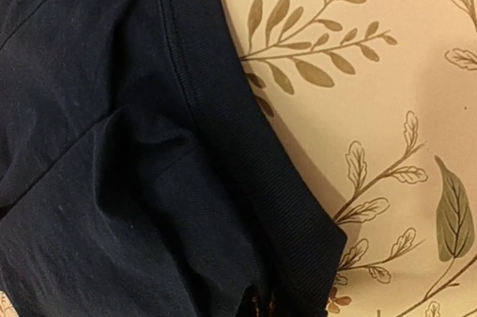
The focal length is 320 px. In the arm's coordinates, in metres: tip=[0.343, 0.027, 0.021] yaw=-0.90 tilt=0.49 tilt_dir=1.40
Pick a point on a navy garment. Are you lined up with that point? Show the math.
Navy garment: at (132, 191)
Going straight down, the gripper lands at: (273, 284)
Gap right in the image ≈ -0.054 m
Gap up in the image ≈ 0.030 m
Image right, in the arm's axes = (cos(yaw), sin(yaw)) = (cos(-0.90), sin(-0.90)) = (0.622, -0.783)
Image up, in the arm's axes = (-sin(yaw), cos(yaw)) = (0.783, 0.622)
Move = gap right · image right + gap up · image up = -0.054 · (0.622, -0.783) + 0.030 · (0.783, 0.622) = (-0.010, 0.061) m
Goal = tip + move = (0.343, 0.027) + (-0.010, 0.061) = (0.333, 0.088) m
Length of the move = √((-0.010)² + 0.061²) = 0.062 m
Lined up (within 0.02 m)? 0.062 ≥ 0.02, so no
